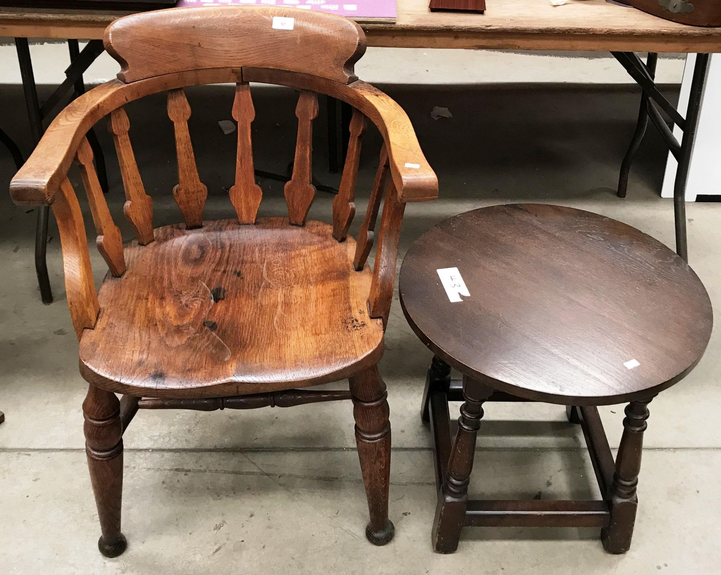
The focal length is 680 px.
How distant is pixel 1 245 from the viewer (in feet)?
7.11

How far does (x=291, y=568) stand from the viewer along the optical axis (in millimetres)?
1309

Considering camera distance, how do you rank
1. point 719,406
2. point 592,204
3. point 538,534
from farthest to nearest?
point 592,204 → point 719,406 → point 538,534

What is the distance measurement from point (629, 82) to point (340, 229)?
8.78ft

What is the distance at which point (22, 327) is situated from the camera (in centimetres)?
185

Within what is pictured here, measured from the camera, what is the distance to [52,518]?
4.54 feet

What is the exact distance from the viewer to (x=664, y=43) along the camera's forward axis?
5.09 feet

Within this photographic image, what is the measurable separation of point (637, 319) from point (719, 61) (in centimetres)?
153

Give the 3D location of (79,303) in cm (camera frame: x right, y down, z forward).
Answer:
(-44, 3, 107)

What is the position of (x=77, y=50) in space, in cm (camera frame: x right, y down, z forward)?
(-97, -82, 233)

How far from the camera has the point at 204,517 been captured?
4.58 ft

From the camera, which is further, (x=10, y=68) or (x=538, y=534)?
(x=10, y=68)

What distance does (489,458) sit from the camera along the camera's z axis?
1.54 m

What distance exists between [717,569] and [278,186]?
71.7 inches

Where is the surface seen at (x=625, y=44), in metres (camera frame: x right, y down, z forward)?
(0.61, -0.56, 1.55)

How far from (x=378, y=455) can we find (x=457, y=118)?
218cm

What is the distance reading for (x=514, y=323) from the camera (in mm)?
1113

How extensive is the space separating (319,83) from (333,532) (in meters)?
0.89

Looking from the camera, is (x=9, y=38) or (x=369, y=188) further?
(x=9, y=38)

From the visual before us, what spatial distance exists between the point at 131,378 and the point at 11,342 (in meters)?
0.97

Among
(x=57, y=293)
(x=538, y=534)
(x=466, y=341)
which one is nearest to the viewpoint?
(x=466, y=341)

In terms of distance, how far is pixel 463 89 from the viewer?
3.32 meters

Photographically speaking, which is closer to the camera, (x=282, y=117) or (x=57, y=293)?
(x=57, y=293)
